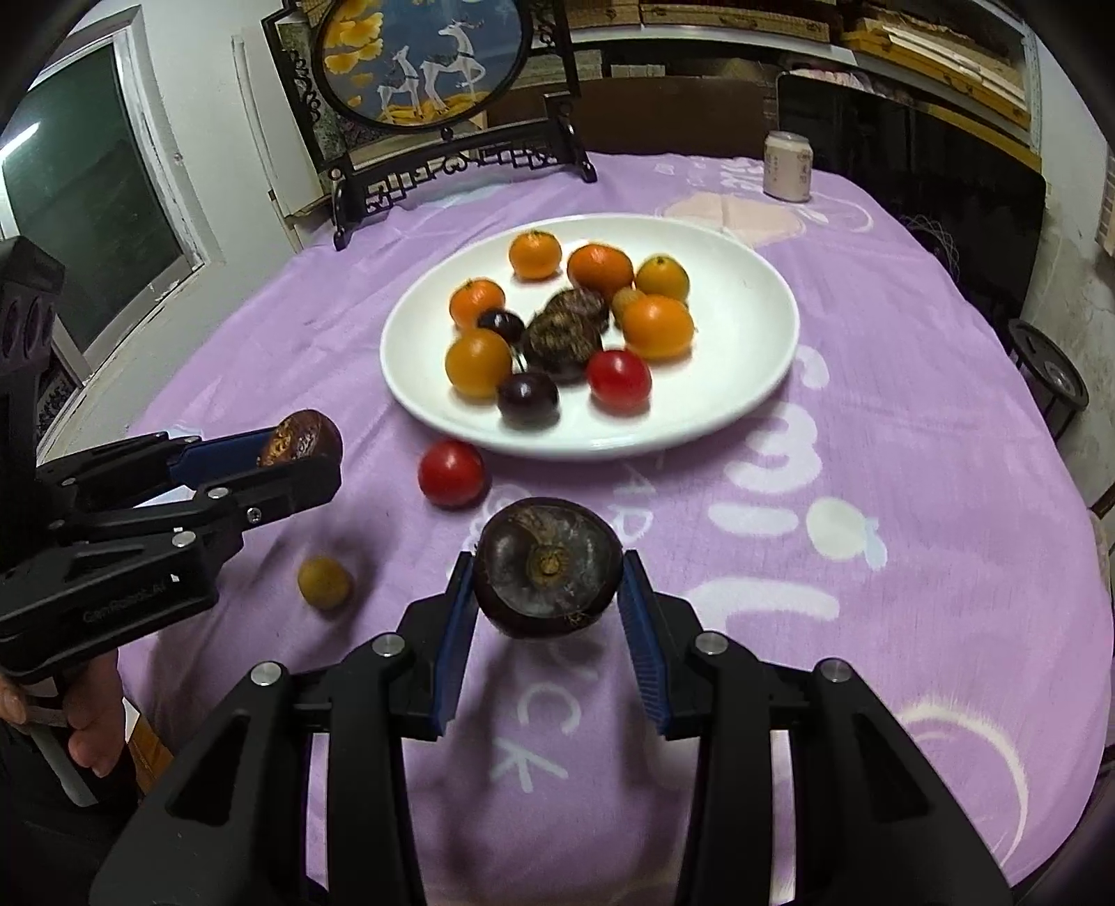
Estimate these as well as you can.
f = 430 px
[request] Depth check: which is nearer the camera, the red tomato at (451, 470) or the dark brown fruit at (548, 558)?
[1] the dark brown fruit
[2] the red tomato
[reply] [1]
[request] For this photo, is the white plate or the small yellow fruit at (323, 580) closer to the camera?
[1] the white plate
[2] the small yellow fruit
[reply] [2]
[request] the dark brown fruit at (548, 558) how wide
[1] 0.038 m
[2] 0.023 m
[reply] [1]
